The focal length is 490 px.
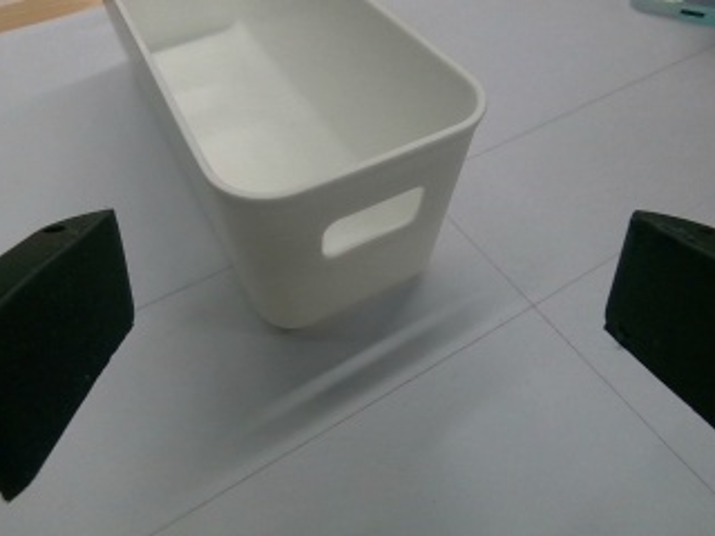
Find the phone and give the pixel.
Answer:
[702, 10]

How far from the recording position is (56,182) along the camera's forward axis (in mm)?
268

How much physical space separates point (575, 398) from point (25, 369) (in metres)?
0.197

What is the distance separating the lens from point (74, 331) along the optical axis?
72 mm

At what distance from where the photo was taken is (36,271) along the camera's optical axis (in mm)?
64

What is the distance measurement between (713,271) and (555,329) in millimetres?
155

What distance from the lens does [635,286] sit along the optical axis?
0.086 metres

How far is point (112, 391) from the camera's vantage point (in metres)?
0.198

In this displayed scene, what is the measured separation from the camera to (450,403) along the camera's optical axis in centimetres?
19.9

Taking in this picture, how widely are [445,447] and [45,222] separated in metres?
0.230

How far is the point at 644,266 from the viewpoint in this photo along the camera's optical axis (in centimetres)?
8.4

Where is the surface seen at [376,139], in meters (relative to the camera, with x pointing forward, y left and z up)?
(0.246, -0.009, 0.065)

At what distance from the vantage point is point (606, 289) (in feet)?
0.765

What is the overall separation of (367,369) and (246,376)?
0.168ft

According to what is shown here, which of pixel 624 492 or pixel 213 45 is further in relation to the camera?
pixel 213 45

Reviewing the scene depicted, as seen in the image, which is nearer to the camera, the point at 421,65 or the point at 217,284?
the point at 421,65

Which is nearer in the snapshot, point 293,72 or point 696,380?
point 696,380

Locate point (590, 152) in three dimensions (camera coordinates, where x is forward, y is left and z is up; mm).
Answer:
(288, -136, 67)
